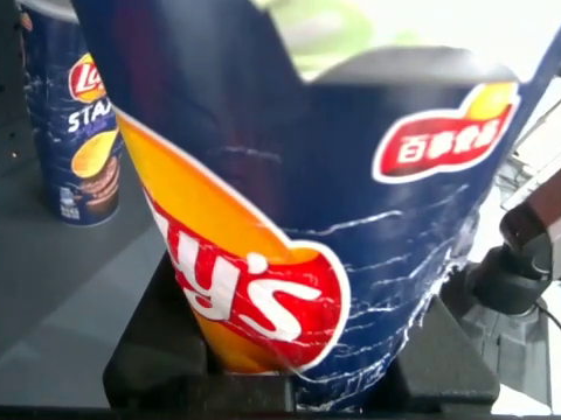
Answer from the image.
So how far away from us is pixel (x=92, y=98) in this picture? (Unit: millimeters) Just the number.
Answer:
257
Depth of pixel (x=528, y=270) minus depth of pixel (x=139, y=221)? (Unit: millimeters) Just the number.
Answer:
64
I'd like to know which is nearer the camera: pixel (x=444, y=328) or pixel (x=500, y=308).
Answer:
pixel (x=444, y=328)
